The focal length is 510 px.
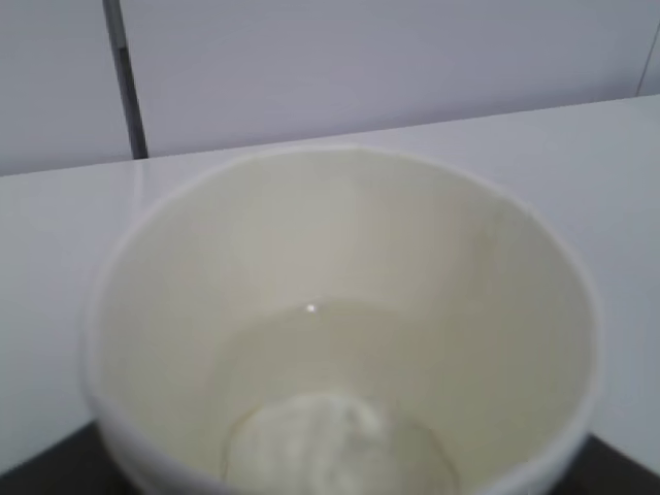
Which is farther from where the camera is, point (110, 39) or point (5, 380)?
point (110, 39)

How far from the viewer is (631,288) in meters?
0.200

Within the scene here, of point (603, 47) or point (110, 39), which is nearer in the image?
point (110, 39)

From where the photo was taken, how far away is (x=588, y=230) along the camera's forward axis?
9.23 inches

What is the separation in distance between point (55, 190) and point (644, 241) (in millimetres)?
276

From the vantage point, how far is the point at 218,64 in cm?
27.9

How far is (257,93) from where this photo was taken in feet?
0.971

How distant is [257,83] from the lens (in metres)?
0.292

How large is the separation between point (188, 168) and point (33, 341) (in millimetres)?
131

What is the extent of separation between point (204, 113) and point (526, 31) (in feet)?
0.722

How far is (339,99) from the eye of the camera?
0.318 metres

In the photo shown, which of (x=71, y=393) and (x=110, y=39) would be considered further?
(x=110, y=39)

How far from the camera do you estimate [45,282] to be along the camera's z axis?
7.56 inches

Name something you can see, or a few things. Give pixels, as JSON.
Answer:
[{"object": "paper cup", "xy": [340, 330]}]

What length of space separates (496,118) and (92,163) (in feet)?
0.853

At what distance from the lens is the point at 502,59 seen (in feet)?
1.143

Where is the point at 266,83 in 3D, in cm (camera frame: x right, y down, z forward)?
(-3.7, -8.6, 29.5)

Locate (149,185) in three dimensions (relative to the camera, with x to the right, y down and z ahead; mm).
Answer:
(-92, -23, 258)
